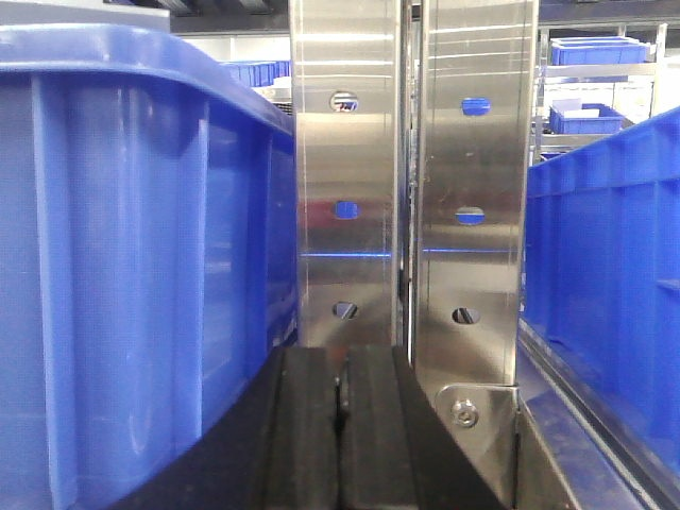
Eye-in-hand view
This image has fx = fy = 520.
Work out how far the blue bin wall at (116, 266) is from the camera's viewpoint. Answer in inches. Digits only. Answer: 7.2
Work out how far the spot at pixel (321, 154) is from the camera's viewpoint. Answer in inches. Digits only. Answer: 7.6
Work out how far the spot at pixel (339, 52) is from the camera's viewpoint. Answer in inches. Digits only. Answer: 8.0
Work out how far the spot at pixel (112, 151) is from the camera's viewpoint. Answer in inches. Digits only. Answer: 6.8
